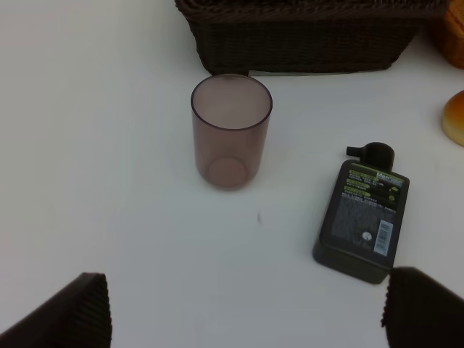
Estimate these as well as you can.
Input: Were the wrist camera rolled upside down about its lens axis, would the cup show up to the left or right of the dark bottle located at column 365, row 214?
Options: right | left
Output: right
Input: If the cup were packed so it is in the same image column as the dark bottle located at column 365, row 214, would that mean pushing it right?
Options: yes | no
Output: yes
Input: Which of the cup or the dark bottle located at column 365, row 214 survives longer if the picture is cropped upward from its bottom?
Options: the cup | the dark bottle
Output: the cup
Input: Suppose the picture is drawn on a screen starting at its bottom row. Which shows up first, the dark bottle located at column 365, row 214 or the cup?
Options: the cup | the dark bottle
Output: the dark bottle
